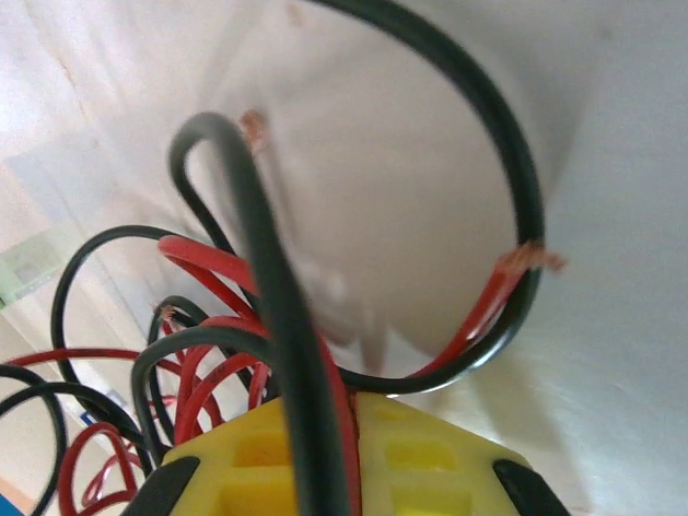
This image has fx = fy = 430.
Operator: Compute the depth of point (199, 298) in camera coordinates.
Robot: 13.2 cm
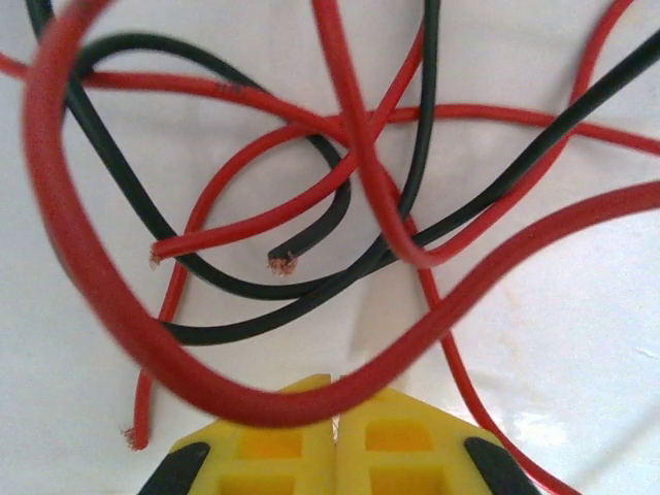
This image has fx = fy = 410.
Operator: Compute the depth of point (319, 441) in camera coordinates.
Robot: 6.4 cm
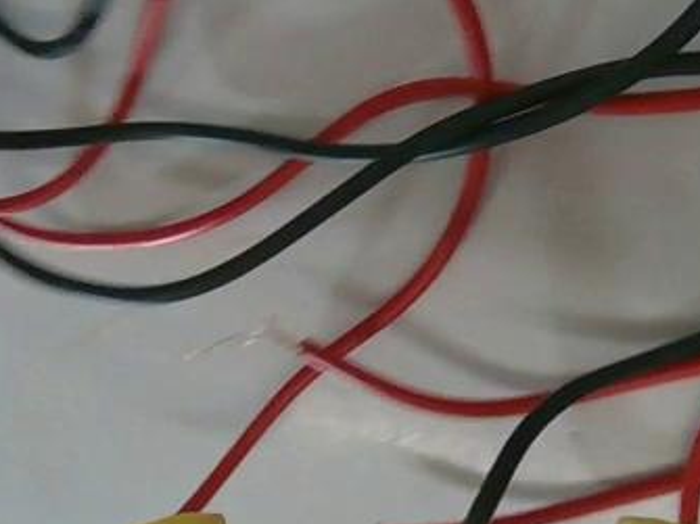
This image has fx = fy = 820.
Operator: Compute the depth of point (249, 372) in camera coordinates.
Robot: 15.6 cm
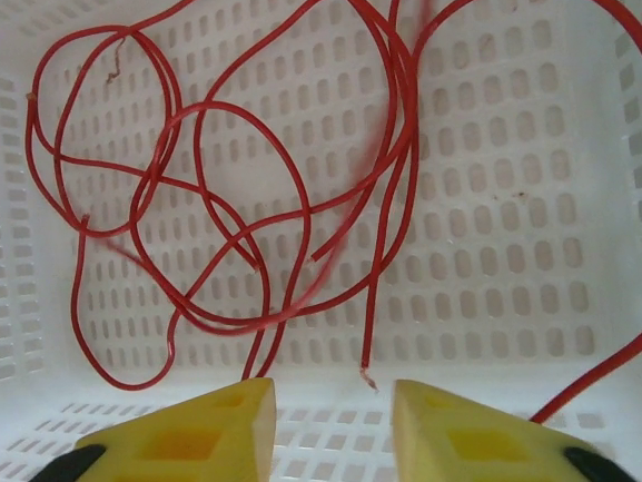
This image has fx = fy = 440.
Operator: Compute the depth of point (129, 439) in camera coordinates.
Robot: 6.6 cm
